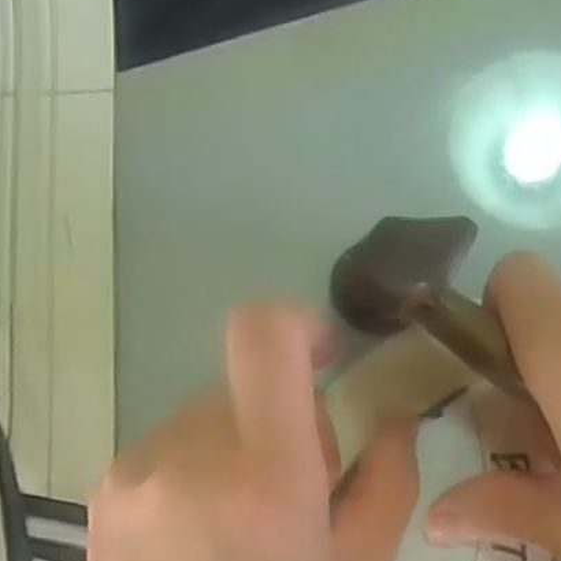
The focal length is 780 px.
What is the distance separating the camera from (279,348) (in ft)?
0.63

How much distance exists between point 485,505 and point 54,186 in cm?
18.1

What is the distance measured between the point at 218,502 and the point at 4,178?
0.16 meters

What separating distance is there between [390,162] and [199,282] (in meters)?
0.08

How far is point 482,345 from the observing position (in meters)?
0.21

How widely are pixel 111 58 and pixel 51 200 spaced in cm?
5.5

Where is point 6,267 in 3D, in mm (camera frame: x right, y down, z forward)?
(-92, -3, 283)

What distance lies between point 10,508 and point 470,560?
146mm

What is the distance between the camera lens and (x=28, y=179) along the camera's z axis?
0.946 feet

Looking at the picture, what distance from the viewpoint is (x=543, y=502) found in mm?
204

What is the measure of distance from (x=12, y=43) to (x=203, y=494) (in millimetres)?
194

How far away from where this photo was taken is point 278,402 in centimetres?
18.8

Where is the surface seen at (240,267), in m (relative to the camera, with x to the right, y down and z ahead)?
(-0.013, -0.004, 0.283)

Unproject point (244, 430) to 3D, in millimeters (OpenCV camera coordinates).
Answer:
(-8, 36, 186)

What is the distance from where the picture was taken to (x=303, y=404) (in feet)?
0.63

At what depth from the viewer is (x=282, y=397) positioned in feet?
0.62

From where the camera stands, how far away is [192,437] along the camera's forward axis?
0.628 feet

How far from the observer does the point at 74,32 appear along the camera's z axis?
29.9 cm
